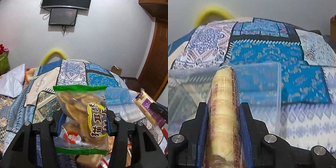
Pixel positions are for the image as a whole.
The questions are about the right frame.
(1) Tell me the distance between the camera and point (210,111).
Solution: Point (210,111) sits about 107 mm away.
(2) Estimate the true distance between point (210,111) and the patchwork quilt at pixel (319,110).
Solution: About 242 mm apart.
(3) What's the depth of point (179,22) in this frame?
Solution: The depth is 1307 mm.
(4) Estimate the extra distance from the camera to the patchwork quilt at pixel (319,110) compared with point (329,145).
Solution: Estimated 56 mm.
